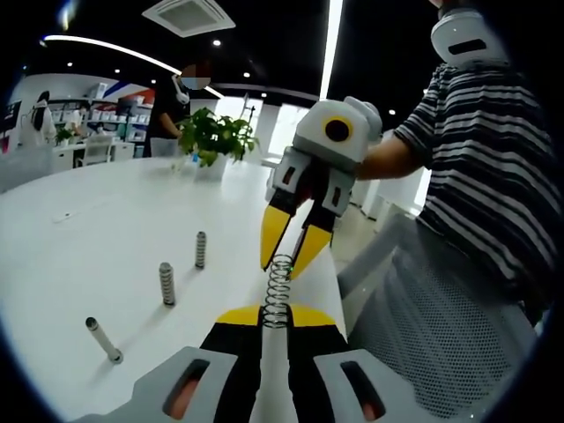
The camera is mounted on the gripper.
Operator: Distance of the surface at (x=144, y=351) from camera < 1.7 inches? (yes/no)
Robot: No.
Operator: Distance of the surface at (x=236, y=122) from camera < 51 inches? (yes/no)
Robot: Yes.
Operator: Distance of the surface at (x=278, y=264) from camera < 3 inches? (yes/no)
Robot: No.
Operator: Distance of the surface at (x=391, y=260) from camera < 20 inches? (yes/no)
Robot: Yes.
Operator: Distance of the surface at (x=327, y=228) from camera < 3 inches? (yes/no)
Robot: No.
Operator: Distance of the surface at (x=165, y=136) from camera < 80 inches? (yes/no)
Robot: Yes.
